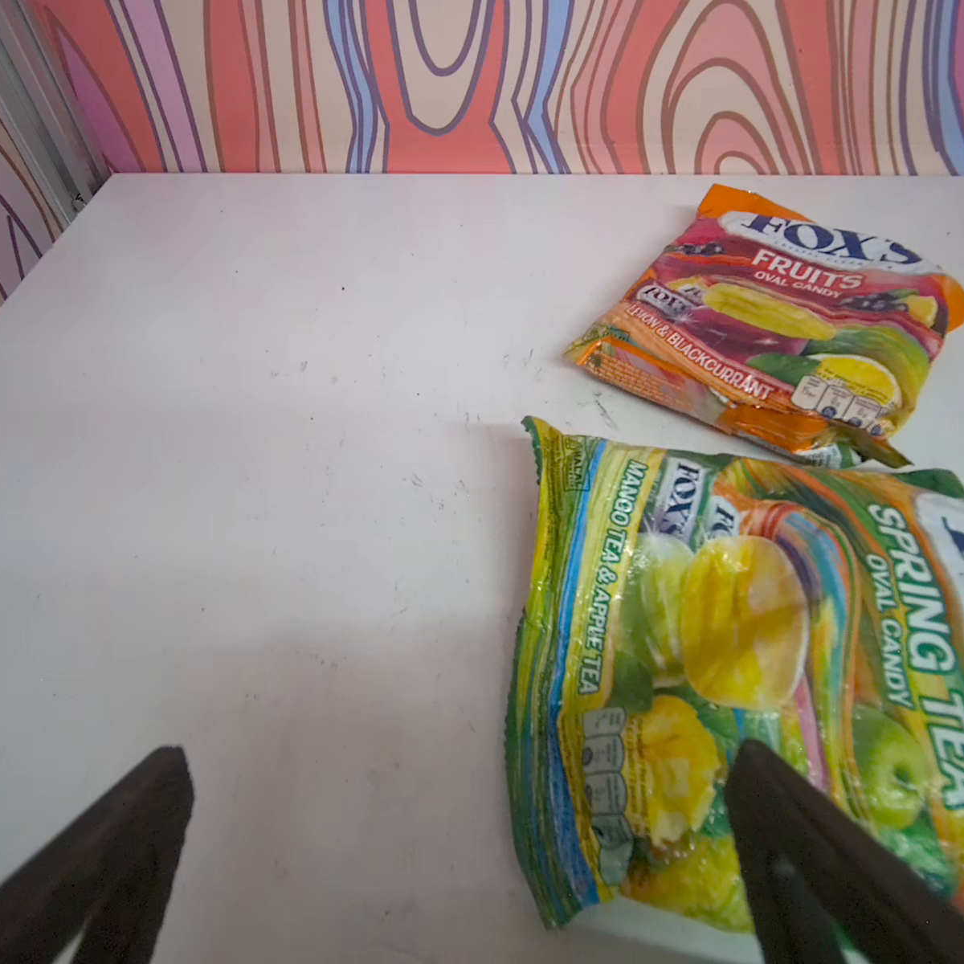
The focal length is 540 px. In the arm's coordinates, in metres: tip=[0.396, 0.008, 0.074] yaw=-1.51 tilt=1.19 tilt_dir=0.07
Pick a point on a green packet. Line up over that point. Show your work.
Green packet: at (794, 607)
Where the gripper would land: (445, 851)
Gap right in the picture: about 0.092 m
Gap up in the picture: about 0.044 m
Picture right, in the arm's axes = (cos(yaw), sin(yaw)) = (cos(-1.51), sin(-1.51)) = (0.061, -0.998)
Picture up, in the arm's axes = (-sin(yaw), cos(yaw)) = (0.998, 0.061)
Move = gap right * picture right + gap up * picture up = 0.092 * (0.061, -0.998) + 0.044 * (0.998, 0.061) = (0.050, -0.089) m
Target = tip + move = (0.396, 0.008) + (0.050, -0.089) = (0.446, -0.081) m
Distance to move = sqrt(0.050^2 + (-0.089)^2) = 0.102 m
Lined up to begin with (within 0.02 m)? 0.102 >= 0.02, so no
